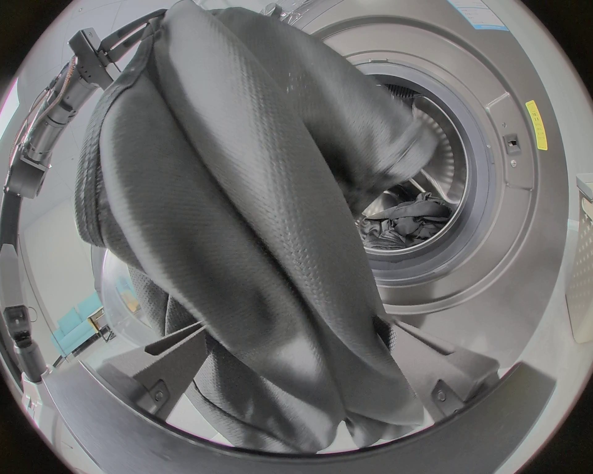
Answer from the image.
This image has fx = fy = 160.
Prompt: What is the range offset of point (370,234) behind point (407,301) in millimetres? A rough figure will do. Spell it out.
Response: One hundred thirty-five millimetres

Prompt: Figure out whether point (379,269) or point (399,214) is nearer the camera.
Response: Point (379,269)

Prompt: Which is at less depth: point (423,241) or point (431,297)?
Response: Point (431,297)

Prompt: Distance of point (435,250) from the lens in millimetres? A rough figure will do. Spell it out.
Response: Two hundred millimetres

